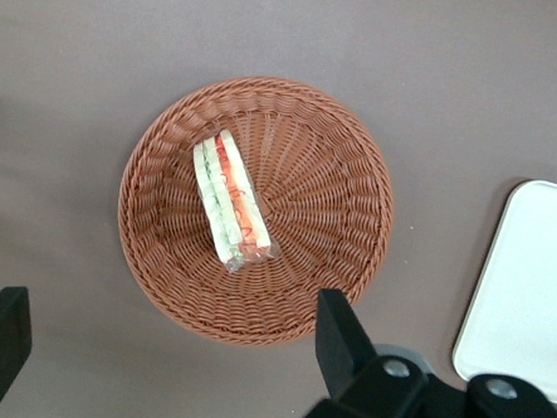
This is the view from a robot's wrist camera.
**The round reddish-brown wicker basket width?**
0.292 metres

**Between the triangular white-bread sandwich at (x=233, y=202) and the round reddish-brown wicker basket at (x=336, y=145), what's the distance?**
0.148 metres

